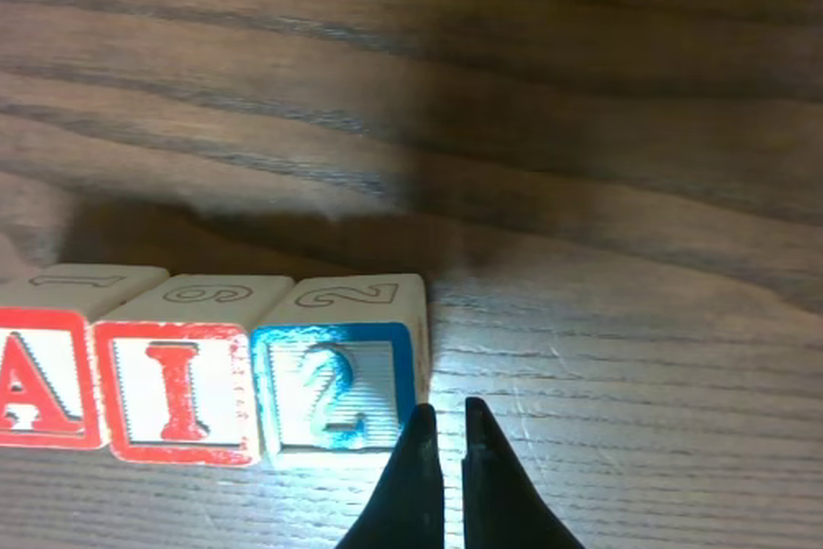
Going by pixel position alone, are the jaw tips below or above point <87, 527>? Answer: above
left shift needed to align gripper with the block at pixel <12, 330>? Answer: yes
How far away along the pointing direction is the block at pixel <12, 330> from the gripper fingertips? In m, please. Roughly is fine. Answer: approx. 0.01 metres
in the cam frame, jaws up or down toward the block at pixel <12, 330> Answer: up
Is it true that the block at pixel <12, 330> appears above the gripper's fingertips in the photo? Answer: yes
